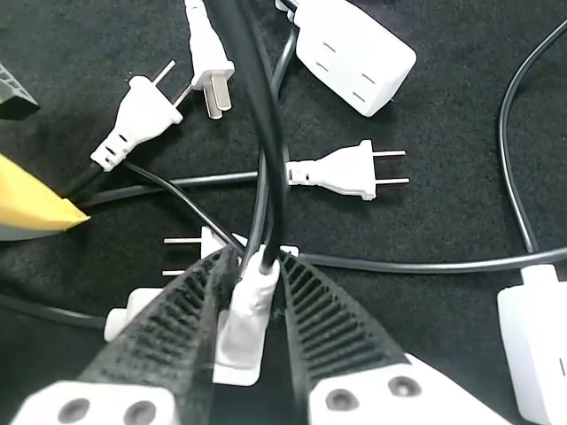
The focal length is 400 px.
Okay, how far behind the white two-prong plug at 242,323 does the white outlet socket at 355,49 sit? 4.5 cm
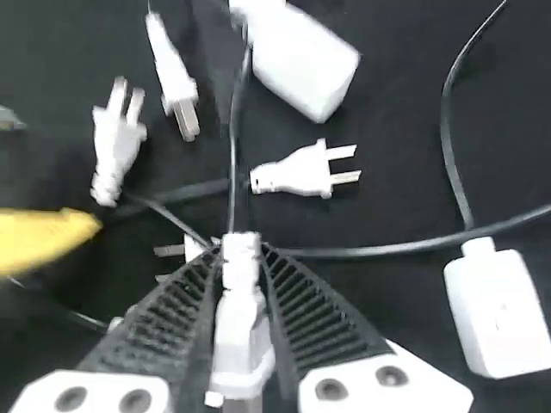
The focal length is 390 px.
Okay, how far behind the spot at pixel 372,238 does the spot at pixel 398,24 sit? 3.1 cm
